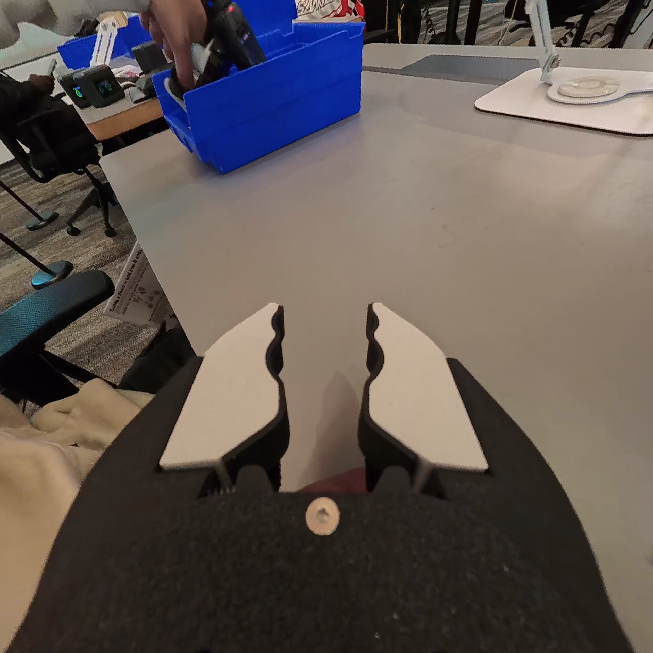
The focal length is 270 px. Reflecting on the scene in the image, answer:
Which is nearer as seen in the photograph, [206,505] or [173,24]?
[206,505]

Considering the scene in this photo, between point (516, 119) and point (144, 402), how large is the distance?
23.23 inches

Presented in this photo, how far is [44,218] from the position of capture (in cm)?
225.1

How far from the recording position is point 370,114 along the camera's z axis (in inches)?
17.94

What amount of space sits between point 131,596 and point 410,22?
1840 millimetres

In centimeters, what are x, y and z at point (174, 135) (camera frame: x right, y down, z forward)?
(-31.9, -40.0, 57.5)

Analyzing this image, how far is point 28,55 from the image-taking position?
3.152 m

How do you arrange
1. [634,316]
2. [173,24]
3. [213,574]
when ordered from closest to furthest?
[213,574] → [634,316] → [173,24]

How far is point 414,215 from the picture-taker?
28.0 cm

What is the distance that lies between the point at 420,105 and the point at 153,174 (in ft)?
1.502

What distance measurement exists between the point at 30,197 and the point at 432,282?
4.093 meters

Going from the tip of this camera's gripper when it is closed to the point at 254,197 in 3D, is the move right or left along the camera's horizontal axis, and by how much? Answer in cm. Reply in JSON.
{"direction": "left", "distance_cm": 9.4}

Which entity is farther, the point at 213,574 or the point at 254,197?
the point at 254,197

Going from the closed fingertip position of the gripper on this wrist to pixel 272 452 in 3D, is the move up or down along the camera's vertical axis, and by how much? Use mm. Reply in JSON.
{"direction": "down", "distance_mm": 43}

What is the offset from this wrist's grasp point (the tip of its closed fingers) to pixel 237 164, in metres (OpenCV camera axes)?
(-0.135, -0.238, 0.275)

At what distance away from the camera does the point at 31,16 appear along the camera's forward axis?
28.8 cm

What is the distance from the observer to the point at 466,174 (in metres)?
0.304

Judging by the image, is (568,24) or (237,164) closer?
(237,164)

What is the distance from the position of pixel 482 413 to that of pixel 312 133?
0.509 metres

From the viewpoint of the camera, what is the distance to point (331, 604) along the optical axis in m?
0.040

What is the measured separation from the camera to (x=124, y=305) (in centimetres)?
59.0

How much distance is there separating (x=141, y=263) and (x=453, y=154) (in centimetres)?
63.9

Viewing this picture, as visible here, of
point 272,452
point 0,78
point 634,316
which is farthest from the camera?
point 0,78

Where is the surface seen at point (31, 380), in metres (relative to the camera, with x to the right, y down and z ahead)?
(-0.389, 0.072, 0.362)

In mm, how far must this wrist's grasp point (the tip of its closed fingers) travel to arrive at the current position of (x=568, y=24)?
3012

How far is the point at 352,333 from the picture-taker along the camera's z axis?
20.9 centimetres

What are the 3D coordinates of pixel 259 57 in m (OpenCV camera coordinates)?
(-0.092, -0.369, 0.376)
